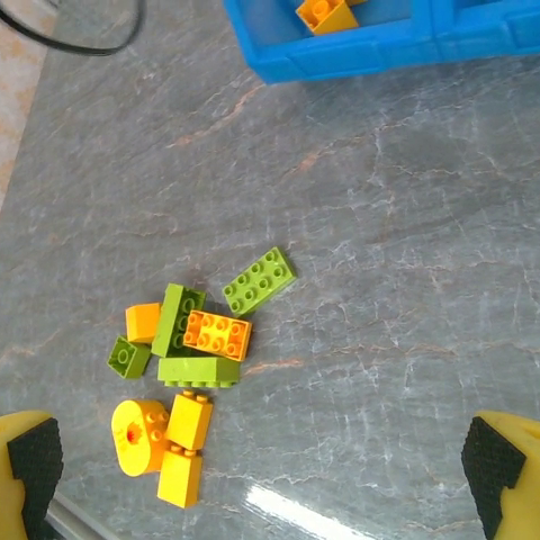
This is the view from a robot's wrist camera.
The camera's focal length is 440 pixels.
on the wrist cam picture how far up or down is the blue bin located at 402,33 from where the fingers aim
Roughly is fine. Up 85 millimeters.
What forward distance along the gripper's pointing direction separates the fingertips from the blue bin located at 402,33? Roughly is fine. 258 millimeters.
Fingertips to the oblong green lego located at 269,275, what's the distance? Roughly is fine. 270 millimeters.
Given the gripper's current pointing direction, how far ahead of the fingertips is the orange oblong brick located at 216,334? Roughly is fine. 235 millimeters.
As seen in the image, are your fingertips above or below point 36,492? Above.
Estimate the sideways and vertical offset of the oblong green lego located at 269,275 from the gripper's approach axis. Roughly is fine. Right 7 millimeters and down 92 millimeters.
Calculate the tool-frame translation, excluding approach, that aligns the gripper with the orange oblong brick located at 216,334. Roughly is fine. Left 36 millimeters and down 138 millimeters.
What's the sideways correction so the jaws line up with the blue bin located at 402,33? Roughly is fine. Right 94 millimeters.
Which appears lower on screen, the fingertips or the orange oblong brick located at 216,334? The fingertips.
